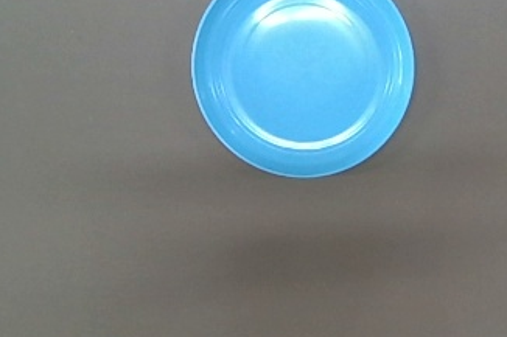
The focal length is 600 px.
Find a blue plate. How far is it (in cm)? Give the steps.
Pixel: (302, 62)
Endpoints: (192, 66), (412, 66)
Span in pixels = 412 - 192 = 220 px
Physical span ≈ 19.7 cm
Distance = focal length * physical span / span in pixels = 600 * 19.7 / 220 = 53.7 cm
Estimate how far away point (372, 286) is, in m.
0.598
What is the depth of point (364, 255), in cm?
59.2
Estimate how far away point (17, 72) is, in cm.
55.2
